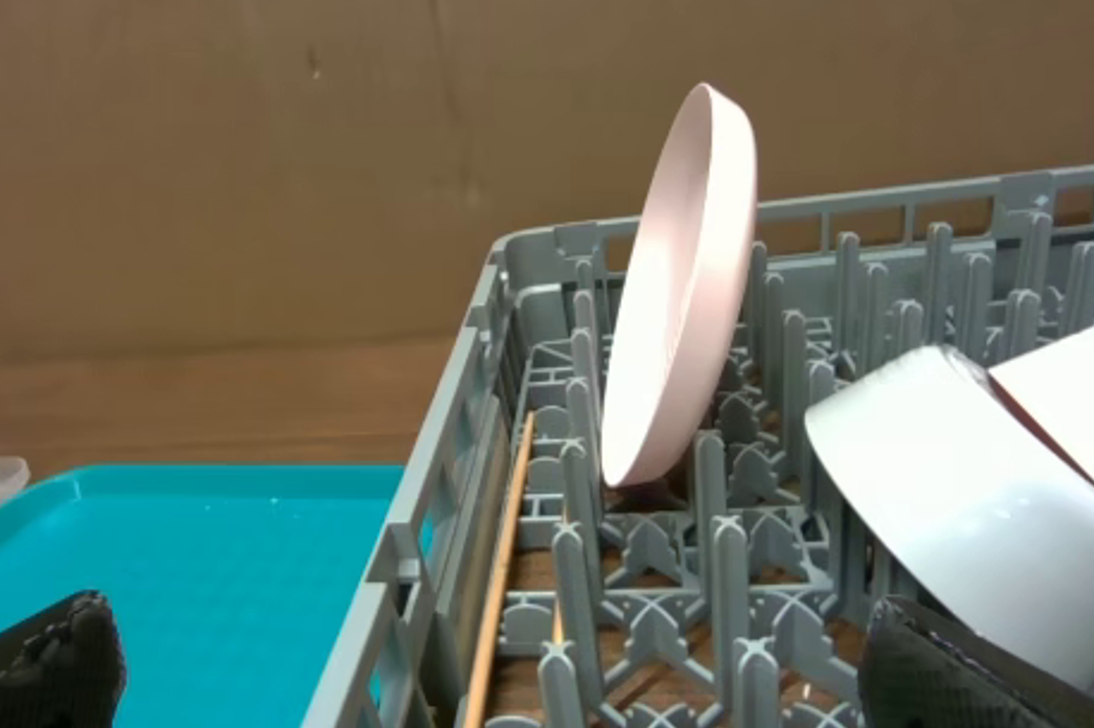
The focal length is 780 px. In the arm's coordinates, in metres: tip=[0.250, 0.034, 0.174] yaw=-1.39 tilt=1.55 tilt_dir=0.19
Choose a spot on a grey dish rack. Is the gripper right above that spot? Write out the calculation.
Grey dish rack: pixel (1076, 256)
Going straight down, the gripper lands: below the picture
Error right in the picture ≈ 0.295 m
Error up in the picture ≈ 0.319 m
Picture right, in the arm's axes = (cos(yaw), sin(yaw)) = (cos(-1.39), sin(-1.39)) = (0.180, -0.984)
Picture up, in the arm's axes = (-sin(yaw), cos(yaw)) = (0.984, 0.180)
Move = error right × picture right + error up × picture up = 0.295 × (0.180, -0.984) + 0.319 × (0.984, 0.180) = (0.367, -0.233) m
New position = tip + move = (0.250, 0.034) + (0.367, -0.233) = (0.617, -0.199) m
Distance to move = √(0.367² + (-0.233)²) = 0.435 m
Lined up (within 0.02 m)? 0.435 ≥ 0.02, so no
